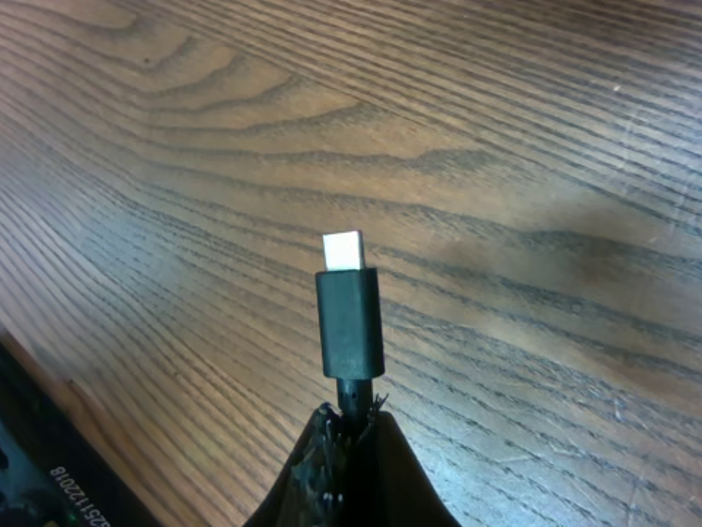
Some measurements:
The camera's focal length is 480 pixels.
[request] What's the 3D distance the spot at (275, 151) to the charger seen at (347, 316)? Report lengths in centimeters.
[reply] ~11.2 centimeters.
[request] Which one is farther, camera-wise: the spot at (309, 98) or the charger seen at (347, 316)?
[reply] The spot at (309, 98).
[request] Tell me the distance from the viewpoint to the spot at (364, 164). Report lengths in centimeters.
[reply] ~16.4 centimeters.
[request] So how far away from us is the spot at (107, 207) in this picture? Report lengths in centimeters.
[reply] ~23.7 centimeters.
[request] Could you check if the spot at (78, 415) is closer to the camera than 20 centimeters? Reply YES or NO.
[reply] NO.
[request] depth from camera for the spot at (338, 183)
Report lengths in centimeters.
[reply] ~17.0 centimeters.
